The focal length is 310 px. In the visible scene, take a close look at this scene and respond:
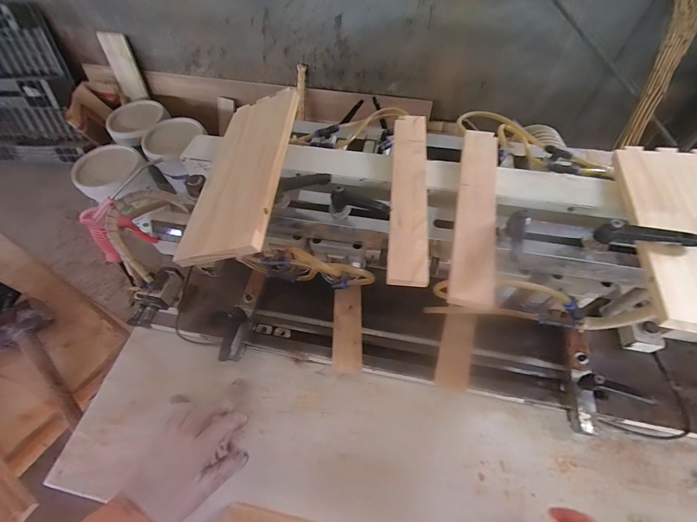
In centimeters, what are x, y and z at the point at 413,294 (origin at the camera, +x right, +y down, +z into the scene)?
(11.6, 6.1, 56.0)

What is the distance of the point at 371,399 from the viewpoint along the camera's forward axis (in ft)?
1.625

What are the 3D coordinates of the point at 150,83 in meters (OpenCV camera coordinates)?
(-1.026, -0.922, 1.631)

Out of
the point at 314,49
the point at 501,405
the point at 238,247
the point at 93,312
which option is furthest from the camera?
the point at 314,49

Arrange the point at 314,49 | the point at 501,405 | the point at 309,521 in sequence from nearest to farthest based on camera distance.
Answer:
the point at 309,521, the point at 501,405, the point at 314,49

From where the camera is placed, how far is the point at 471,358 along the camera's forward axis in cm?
48.7

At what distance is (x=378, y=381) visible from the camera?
504 mm

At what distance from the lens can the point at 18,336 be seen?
1.783 feet

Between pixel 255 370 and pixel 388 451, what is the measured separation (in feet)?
0.788

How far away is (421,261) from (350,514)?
14.16 inches

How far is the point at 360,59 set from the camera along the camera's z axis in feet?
5.132

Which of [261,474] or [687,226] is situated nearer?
[687,226]

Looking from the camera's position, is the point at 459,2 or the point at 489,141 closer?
the point at 489,141

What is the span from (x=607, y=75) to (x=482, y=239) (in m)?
1.704

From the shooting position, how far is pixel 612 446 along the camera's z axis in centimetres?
45.6

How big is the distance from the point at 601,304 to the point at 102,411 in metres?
0.822

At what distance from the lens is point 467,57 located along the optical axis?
1.494m

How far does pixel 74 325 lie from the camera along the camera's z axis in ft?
1.985

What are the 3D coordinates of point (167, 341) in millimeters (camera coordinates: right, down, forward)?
(-301, 133, 523)

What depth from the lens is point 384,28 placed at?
146.8 cm

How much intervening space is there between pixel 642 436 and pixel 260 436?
0.564m

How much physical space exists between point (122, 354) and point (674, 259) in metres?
0.768
